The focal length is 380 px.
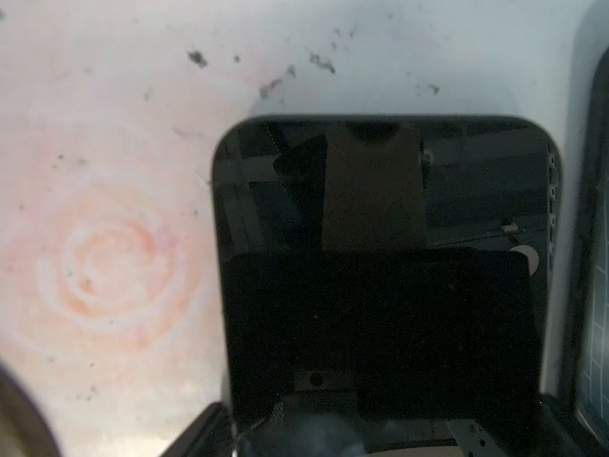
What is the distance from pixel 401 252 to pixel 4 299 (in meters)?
0.095

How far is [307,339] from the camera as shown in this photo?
0.088 m

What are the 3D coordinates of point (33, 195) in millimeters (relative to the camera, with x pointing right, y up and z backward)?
(-60, 8, -97)

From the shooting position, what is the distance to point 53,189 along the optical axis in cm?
9.6

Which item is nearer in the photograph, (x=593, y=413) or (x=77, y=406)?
(x=593, y=413)

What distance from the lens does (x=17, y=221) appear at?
100 mm

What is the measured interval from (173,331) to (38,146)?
49 mm

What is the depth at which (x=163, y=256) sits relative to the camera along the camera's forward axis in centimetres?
9.7

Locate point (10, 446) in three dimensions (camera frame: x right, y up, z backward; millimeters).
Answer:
(-69, -48, -110)

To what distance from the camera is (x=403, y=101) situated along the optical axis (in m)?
0.079

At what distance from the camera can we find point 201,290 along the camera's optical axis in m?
0.098

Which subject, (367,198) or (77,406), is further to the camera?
(77,406)

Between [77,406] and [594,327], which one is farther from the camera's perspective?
[77,406]

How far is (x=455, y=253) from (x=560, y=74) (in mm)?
44

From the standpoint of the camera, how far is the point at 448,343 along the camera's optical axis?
83 millimetres

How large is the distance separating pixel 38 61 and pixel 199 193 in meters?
0.041

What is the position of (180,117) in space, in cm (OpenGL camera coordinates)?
(-2.6, 2.3, -8.8)

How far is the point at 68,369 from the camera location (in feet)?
0.355

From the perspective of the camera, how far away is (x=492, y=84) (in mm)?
75

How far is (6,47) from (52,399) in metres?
0.078

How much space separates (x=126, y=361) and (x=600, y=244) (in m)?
0.117
